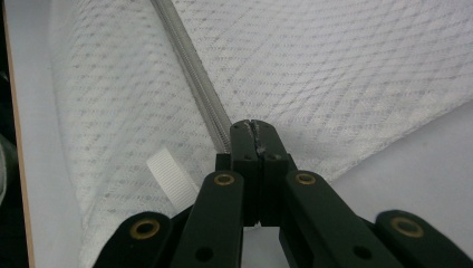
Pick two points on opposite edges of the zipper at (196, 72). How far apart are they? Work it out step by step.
Actual size: about 1.1 cm
Endpoints: (186, 77), (205, 69)
Apparent size = sqrt((205 - 186)^2 + (77 - 69)^2) = 21 px
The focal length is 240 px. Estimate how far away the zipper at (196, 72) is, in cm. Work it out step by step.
Distance = focal length * actual size / apparent size = 240 * 1.1 / 21 = 12.6 cm
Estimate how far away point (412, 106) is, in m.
0.10
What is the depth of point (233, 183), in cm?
6.4
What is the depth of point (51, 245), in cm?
12.4
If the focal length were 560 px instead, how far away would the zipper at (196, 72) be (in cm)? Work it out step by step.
Distance = focal length * actual size / apparent size = 560 * 1.1 / 21 = 29.3 cm
